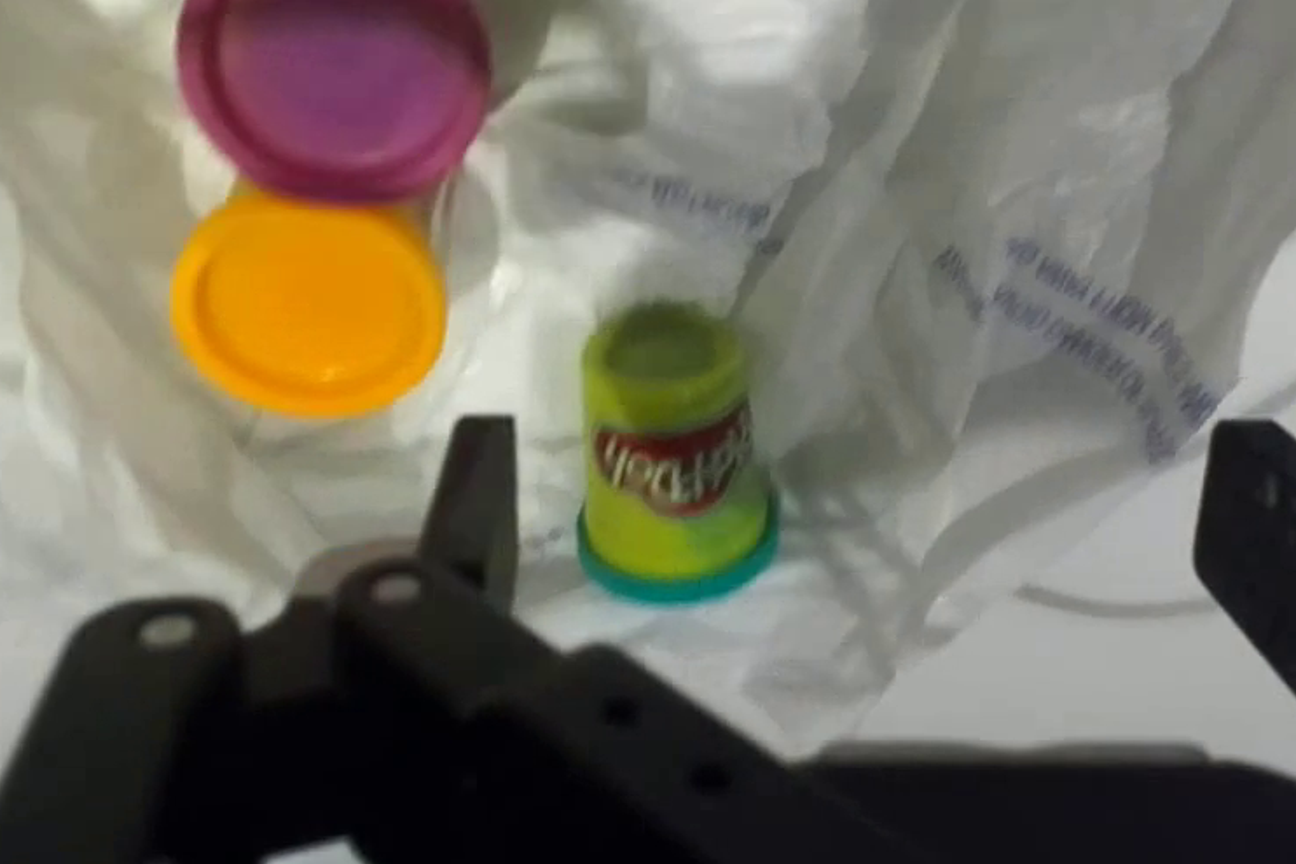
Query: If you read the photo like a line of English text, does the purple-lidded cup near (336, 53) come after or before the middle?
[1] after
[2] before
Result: [2]
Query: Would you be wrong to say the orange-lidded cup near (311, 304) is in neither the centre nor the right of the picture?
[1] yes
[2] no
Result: [2]
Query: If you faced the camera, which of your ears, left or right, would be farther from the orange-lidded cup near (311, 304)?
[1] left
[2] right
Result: [1]
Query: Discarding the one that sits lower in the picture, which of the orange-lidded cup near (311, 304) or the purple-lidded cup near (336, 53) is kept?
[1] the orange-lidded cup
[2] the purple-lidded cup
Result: [2]
